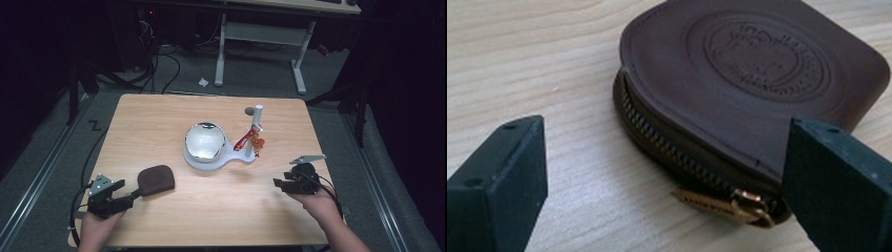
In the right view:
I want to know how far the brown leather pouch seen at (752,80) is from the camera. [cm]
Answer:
About 14.2 centimetres.
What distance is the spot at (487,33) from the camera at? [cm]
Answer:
About 16.7 centimetres.
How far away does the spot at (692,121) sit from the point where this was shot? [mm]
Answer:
About 124 millimetres.
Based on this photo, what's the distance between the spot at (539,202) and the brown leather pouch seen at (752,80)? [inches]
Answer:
About 3.4 inches.
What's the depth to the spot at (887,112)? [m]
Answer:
About 0.194 metres.
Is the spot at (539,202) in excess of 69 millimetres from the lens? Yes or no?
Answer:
Yes.
